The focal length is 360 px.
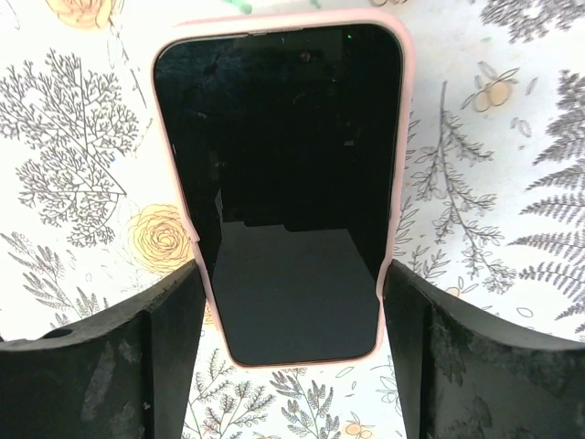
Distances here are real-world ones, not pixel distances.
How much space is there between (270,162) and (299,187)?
0.042 ft

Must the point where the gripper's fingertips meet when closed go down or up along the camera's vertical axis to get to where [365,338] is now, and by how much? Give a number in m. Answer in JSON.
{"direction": "down", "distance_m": 0.033}

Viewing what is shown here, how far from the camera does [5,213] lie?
16.3 cm

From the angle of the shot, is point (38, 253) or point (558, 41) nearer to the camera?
point (558, 41)

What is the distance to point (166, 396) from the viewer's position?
10.1 cm

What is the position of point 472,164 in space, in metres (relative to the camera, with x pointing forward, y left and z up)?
(0.166, -0.082, 0.028)

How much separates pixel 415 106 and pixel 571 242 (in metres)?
0.12

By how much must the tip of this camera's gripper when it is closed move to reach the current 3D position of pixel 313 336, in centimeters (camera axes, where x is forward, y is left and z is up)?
(1.0, -0.9, -3.1)

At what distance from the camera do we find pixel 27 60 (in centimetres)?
13.7

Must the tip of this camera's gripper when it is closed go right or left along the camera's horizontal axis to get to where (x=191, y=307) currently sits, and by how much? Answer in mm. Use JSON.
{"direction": "left", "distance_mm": 34}

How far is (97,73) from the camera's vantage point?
0.462 feet

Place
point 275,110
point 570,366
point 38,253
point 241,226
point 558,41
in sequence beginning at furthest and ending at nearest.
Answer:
point 38,253 → point 558,41 → point 241,226 → point 275,110 → point 570,366

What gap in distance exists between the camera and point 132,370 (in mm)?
81

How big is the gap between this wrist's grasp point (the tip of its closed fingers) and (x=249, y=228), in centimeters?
3.3

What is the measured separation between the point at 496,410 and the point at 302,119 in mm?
83

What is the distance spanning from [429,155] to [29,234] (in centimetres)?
19.1

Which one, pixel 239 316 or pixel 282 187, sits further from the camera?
pixel 239 316

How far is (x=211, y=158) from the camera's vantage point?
11.0cm

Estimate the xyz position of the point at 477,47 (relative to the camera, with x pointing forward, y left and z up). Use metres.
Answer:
(0.145, -0.074, 0.072)

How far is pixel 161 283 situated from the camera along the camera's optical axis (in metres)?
0.12

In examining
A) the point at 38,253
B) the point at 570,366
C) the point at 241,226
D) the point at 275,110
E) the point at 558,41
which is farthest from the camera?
the point at 38,253

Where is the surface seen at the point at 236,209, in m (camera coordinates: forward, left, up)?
(0.121, 0.020, 0.005)

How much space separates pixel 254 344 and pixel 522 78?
0.16m

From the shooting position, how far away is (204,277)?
5.39 inches

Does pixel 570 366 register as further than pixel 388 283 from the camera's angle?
No

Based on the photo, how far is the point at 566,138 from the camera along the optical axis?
16.3 cm
